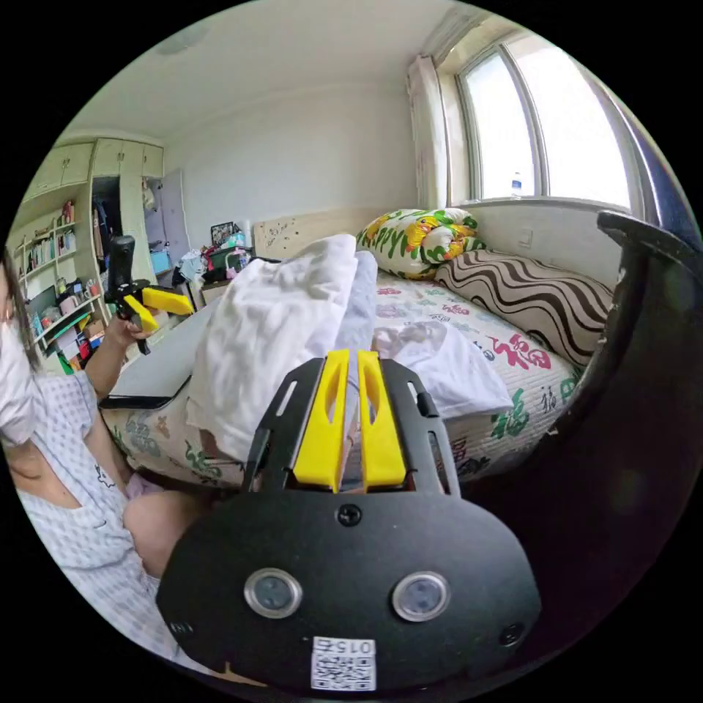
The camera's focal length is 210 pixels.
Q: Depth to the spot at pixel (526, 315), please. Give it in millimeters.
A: 586 millimeters.
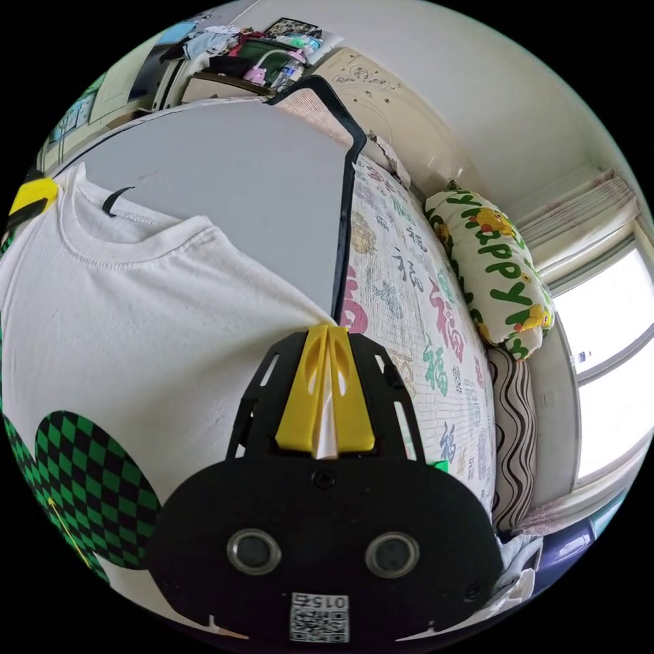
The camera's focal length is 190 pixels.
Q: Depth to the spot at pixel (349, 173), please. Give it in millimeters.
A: 488 millimeters.
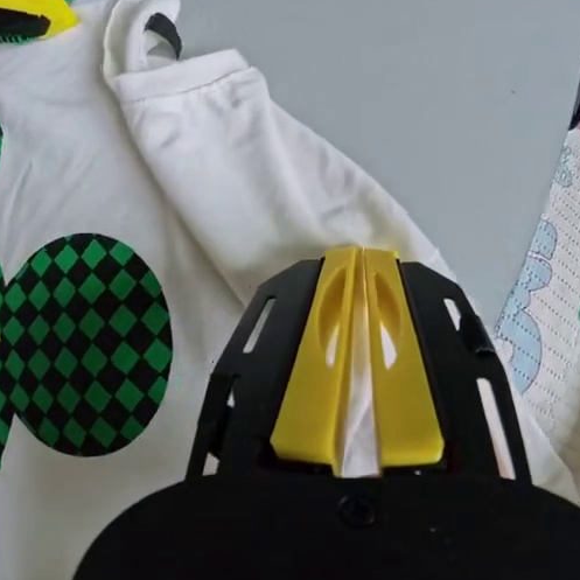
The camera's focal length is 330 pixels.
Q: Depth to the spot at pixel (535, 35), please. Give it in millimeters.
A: 247 millimeters.
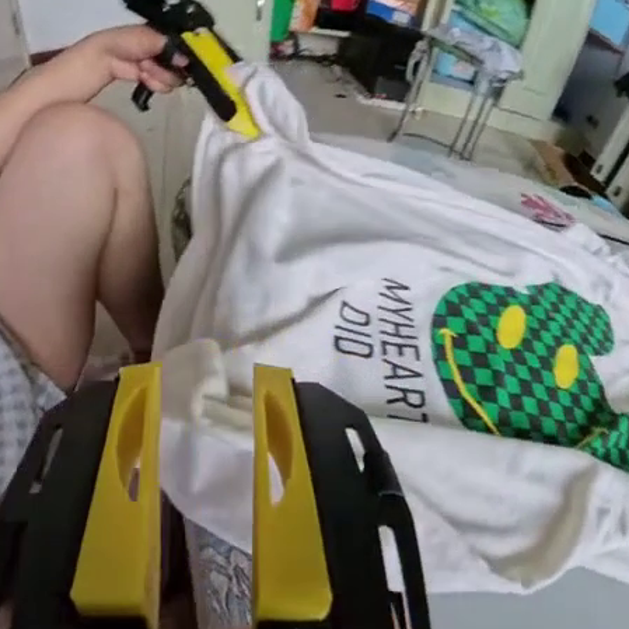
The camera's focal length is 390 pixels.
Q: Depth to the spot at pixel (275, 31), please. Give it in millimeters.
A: 1800 millimeters.
